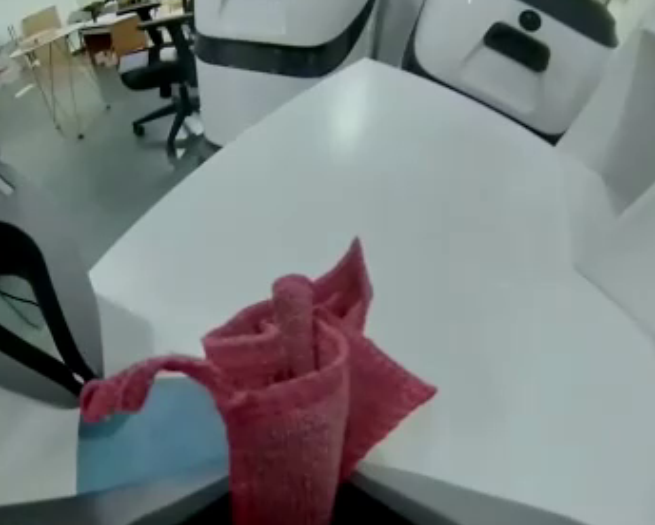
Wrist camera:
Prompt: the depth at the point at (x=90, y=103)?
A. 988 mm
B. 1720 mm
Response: B.

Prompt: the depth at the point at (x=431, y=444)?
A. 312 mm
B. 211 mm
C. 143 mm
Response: C.

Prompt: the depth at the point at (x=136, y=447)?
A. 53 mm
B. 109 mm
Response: B.

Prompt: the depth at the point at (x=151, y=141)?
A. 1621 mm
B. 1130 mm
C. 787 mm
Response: A.

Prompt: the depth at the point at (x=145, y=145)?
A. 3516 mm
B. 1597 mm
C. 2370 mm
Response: B.

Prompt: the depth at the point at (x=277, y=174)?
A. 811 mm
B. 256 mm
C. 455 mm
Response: B.

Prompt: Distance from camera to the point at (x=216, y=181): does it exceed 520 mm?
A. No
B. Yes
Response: A.

